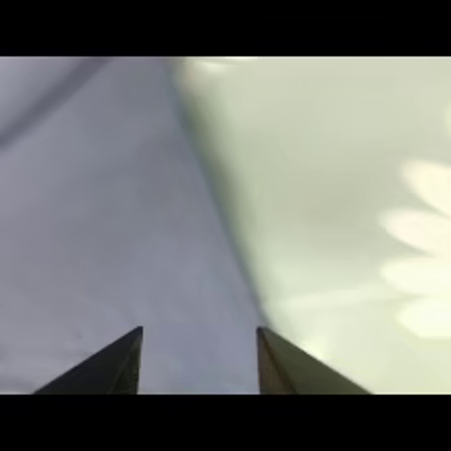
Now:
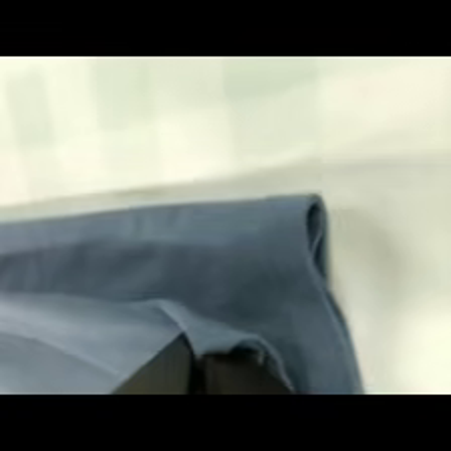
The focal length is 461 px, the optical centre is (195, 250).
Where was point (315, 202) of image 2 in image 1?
out of view
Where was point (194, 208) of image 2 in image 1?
out of view
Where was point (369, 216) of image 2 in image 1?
out of view
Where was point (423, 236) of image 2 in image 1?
out of view
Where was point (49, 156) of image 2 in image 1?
out of view
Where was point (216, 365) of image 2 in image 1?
on the gripper
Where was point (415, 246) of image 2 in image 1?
out of view
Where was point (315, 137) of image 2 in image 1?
out of view
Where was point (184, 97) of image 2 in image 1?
out of view
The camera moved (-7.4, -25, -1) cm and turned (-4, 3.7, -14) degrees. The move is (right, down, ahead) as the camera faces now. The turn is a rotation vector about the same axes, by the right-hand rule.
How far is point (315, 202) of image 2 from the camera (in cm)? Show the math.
Same point in image 1: out of view, so can't triangulate
Depth by eye ≈ 17.6 cm
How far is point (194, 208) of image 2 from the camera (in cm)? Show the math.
Same point in image 1: out of view, so can't triangulate
Depth by eye ≈ 21.2 cm
